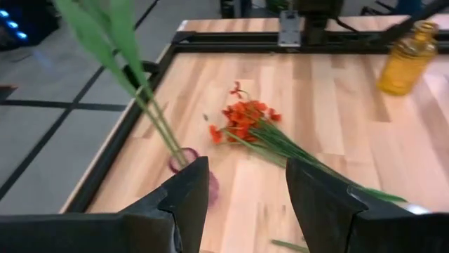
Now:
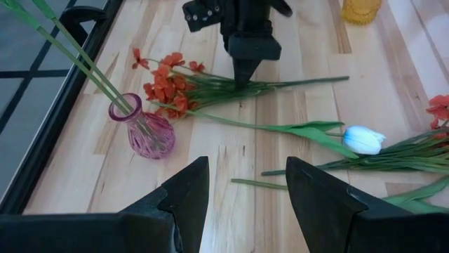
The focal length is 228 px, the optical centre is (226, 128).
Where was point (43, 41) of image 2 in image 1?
[88, 78]
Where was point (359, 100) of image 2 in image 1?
[401, 170]
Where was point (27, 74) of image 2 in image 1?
[69, 105]
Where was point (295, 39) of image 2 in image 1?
[333, 104]
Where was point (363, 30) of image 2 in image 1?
[400, 100]
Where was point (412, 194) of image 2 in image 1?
out of view
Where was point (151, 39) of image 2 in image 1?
[197, 93]
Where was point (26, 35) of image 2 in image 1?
[75, 72]
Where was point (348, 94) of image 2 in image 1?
[389, 163]
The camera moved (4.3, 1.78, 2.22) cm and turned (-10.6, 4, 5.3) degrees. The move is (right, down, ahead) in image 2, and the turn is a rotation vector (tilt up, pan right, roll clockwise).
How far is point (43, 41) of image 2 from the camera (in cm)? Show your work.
Match in image 1: (88, 78)
Lens distortion: small
Corrected for the turn = (88, 78) rotated by (10.6, -4, -5.3) degrees = (50, 43)
Disparity in x = 50 - 43 = 7 px, too small to triangulate
Depth by eye ~ 191.1 cm
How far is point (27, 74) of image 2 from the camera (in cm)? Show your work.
Match in image 1: (69, 105)
Lens distortion: small
Corrected for the turn = (69, 105) rotated by (10.6, -4, -5.3) degrees = (35, 76)
Disparity in x = 35 - 27 = 8 px, too small to triangulate
Depth by eye ~ 173.6 cm
